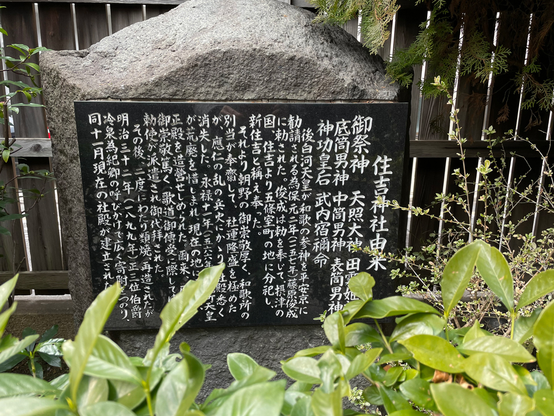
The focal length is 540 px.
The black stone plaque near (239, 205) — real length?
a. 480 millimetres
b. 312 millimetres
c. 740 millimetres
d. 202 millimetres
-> c
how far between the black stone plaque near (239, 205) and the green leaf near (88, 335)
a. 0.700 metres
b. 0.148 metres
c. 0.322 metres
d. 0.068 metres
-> a
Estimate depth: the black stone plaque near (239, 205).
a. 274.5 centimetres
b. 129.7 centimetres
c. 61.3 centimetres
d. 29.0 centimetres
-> b
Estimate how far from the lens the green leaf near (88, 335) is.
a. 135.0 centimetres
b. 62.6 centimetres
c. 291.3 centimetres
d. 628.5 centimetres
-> b
